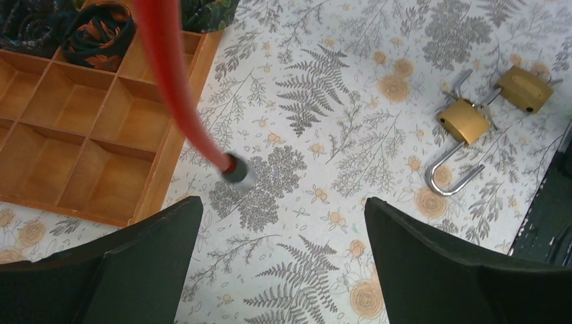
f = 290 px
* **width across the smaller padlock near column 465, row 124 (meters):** 0.057
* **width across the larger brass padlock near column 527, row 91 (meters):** 0.066
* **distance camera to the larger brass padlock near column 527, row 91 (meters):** 0.414
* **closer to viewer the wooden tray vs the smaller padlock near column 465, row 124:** wooden tray
